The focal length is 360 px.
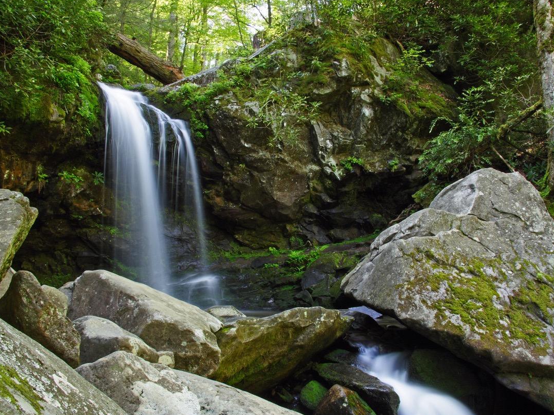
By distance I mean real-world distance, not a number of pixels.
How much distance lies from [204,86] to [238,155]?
279 centimetres

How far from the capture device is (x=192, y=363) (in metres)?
3.43

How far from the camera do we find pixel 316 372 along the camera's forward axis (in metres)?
4.72

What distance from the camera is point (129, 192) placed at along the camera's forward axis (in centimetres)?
1036

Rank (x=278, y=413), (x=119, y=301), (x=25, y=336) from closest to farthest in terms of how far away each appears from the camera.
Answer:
(x=25, y=336), (x=278, y=413), (x=119, y=301)

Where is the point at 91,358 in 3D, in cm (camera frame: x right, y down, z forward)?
(-143, 117, 282)

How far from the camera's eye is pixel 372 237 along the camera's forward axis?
1083 cm

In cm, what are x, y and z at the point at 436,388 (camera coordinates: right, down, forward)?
(199, 227, 439)

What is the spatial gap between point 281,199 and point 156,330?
7880mm

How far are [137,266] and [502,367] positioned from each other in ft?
30.2

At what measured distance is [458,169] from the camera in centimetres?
920

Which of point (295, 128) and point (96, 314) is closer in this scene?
point (96, 314)

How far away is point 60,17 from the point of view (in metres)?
6.91

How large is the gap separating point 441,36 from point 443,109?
2.89 meters

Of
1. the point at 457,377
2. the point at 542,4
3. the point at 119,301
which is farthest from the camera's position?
the point at 542,4

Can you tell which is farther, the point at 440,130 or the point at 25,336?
the point at 440,130

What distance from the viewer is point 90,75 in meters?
9.47

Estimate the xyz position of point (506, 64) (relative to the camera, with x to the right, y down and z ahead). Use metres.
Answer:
(7.26, -4.53, 11.01)

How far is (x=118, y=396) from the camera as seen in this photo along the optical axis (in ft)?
6.83

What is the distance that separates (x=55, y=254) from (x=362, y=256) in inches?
315

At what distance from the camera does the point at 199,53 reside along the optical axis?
72.6 feet

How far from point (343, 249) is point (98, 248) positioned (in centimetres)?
685
